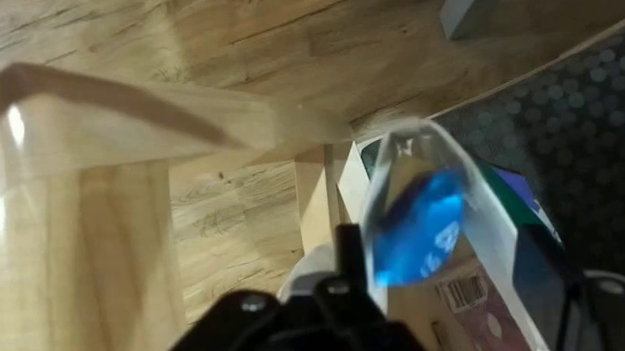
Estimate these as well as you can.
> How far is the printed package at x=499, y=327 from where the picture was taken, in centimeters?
The camera is 51.0 cm from the printed package at x=499, y=327.
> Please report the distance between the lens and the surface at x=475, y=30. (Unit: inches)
The surface at x=475, y=30 sits about 38.2 in away.
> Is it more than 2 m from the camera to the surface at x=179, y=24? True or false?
False.
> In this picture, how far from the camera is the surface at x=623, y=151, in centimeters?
Maybe 49.6 cm.
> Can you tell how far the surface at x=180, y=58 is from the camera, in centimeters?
Depth: 103.2 cm.
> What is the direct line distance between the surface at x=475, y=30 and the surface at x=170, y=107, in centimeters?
They're about 87.3 cm apart.
